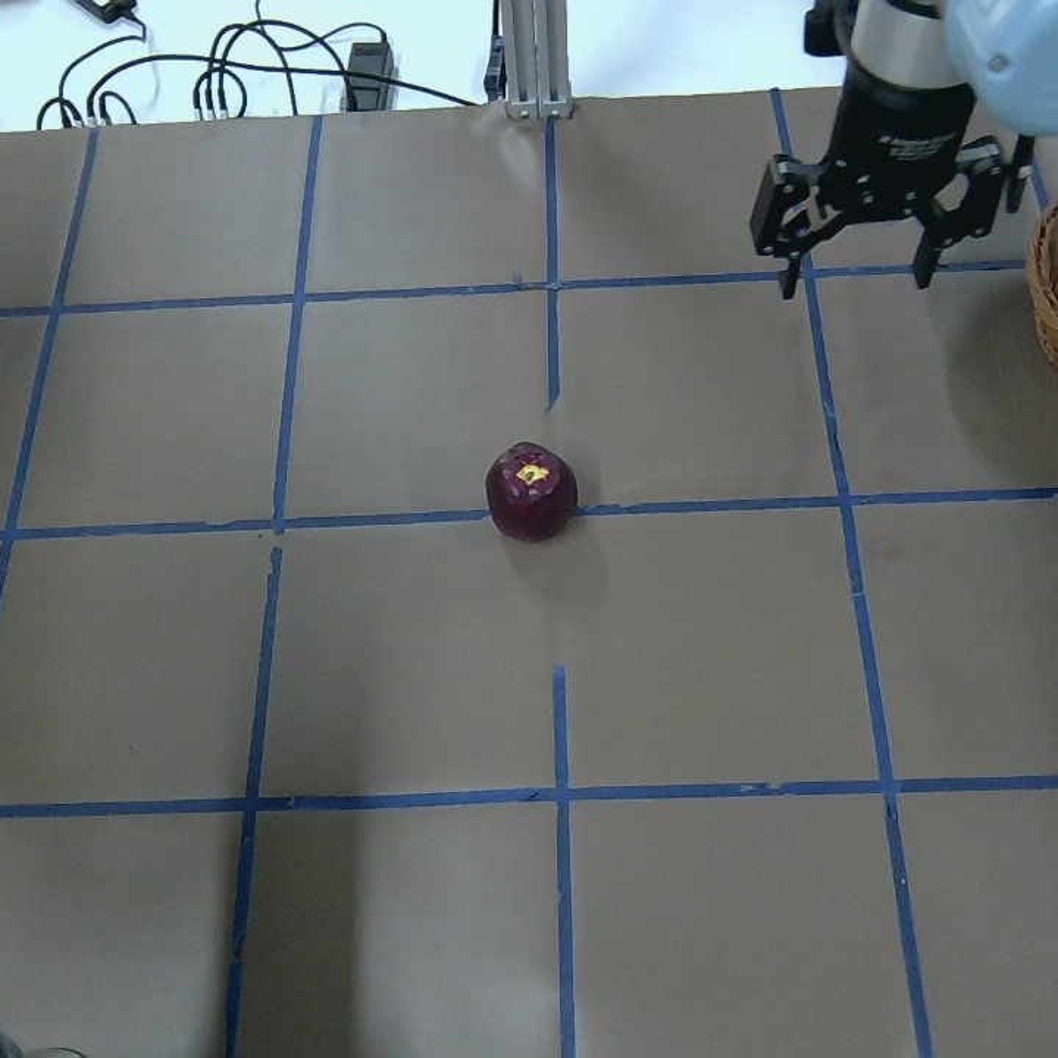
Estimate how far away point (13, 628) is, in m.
0.868
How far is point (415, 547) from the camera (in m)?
0.875
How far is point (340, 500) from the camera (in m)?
0.902
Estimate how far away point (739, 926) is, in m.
0.741
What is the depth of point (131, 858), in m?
0.781
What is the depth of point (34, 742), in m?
0.828
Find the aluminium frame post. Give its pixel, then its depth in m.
(535, 33), 0.973 m
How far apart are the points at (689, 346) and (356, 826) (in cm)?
51.2
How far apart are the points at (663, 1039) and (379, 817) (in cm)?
25.8
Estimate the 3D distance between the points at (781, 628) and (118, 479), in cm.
59.3
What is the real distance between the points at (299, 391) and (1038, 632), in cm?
66.6
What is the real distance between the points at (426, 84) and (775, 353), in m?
0.567
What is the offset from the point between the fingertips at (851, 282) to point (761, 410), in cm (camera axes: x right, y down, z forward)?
-1.5, 6.4, 20.9
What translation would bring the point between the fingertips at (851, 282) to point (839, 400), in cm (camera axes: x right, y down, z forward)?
5.4, 5.5, 20.8
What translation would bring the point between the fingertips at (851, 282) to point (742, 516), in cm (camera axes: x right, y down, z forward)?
-4.0, 15.8, 16.9
